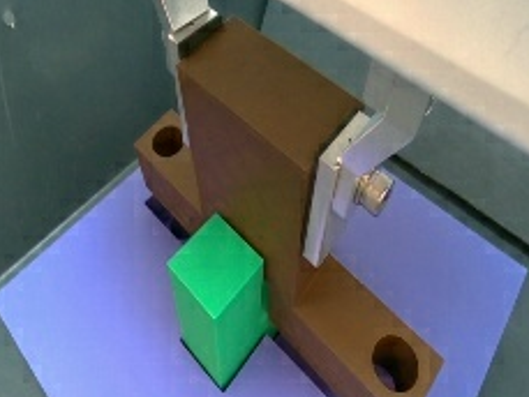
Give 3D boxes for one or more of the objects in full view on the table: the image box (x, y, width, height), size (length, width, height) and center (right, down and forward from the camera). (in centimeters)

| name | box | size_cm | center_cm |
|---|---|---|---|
| green rectangular block | [169, 215, 104, 175] | [3.6, 3.5, 10.7] | [-2.2, 6.5, 18.9] |

